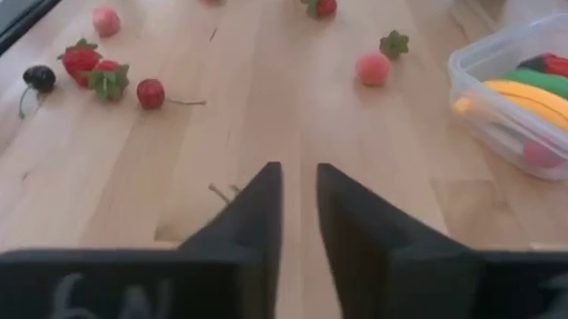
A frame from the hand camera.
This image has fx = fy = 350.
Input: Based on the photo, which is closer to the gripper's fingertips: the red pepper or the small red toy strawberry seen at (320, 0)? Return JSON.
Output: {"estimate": "red pepper"}
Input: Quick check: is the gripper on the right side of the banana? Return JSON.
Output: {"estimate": false}
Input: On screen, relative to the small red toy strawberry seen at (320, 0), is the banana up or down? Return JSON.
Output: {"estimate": "down"}
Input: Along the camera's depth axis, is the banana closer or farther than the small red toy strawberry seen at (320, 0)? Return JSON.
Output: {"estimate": "closer"}
